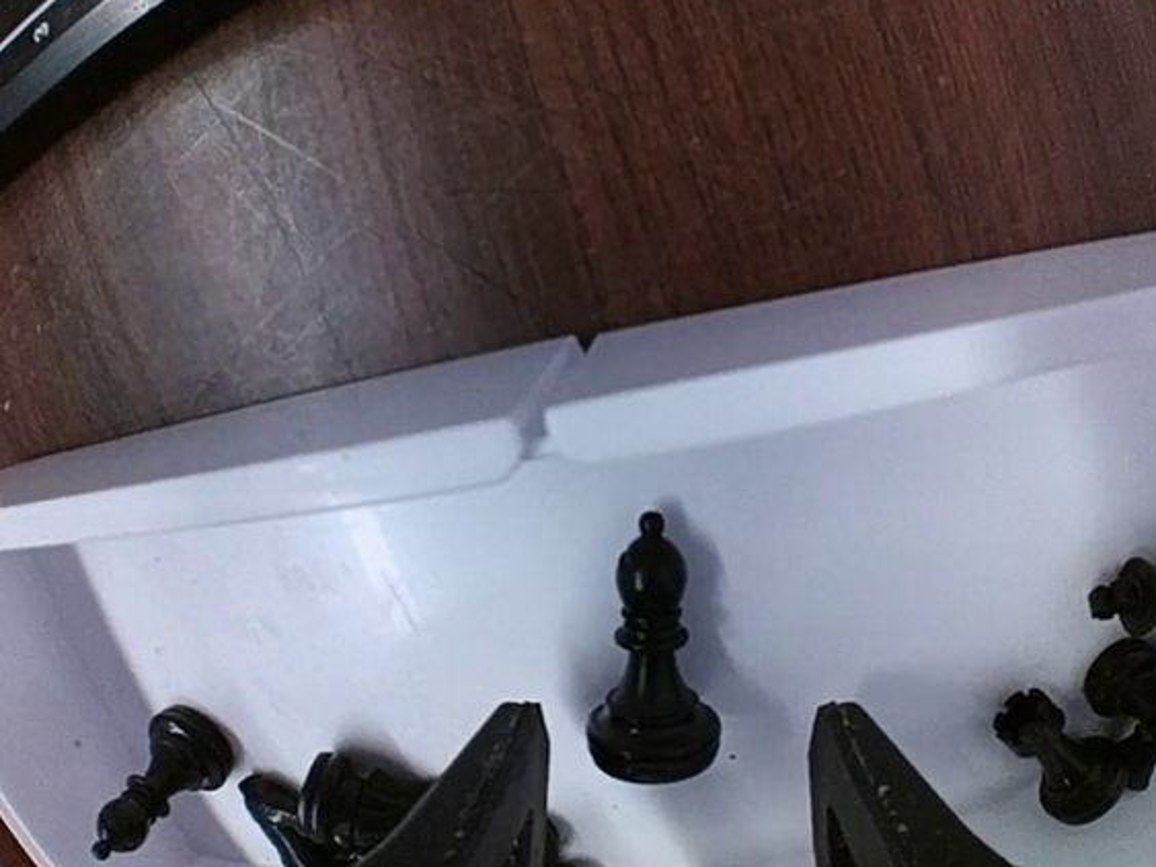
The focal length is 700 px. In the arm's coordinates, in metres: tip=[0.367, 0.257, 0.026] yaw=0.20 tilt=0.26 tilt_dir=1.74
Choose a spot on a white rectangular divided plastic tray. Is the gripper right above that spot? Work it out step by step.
White rectangular divided plastic tray: at (900, 471)
Going straight down, the gripper lands at: (679, 742)
Gap right in the picture: about 0.031 m
Gap up in the picture: about 0.039 m
Picture right, in the arm's axes = (cos(yaw), sin(yaw)) = (cos(0.20), sin(0.20)) = (0.980, 0.199)
Picture up, in the arm's axes = (-sin(yaw), cos(yaw)) = (-0.199, 0.980)
Move = gap right * picture right + gap up * picture up = 0.031 * (0.980, 0.199) + 0.039 * (-0.199, 0.980) = (0.023, 0.044) m
Goal = tip + move = (0.367, 0.257) + (0.023, 0.044) = (0.390, 0.301) m
Distance to move = sqrt(0.023^2 + 0.044^2) = 0.050 m
Lined up (within 0.02 m)? 0.050 >= 0.02, so no
